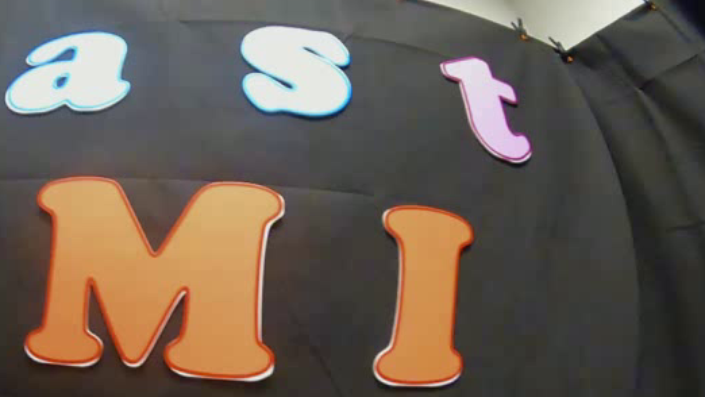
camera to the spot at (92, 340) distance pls Around 478 mm.
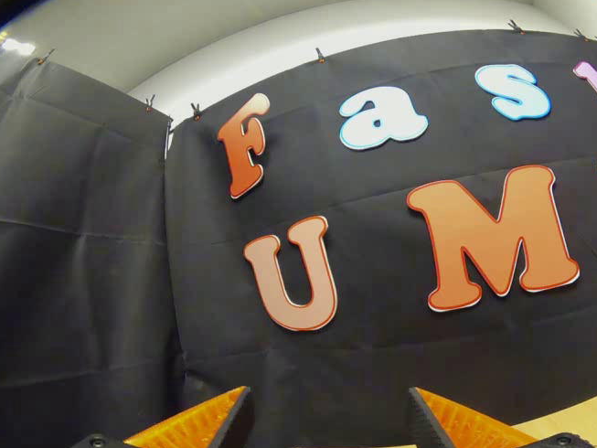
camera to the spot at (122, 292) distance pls Around 785 mm.
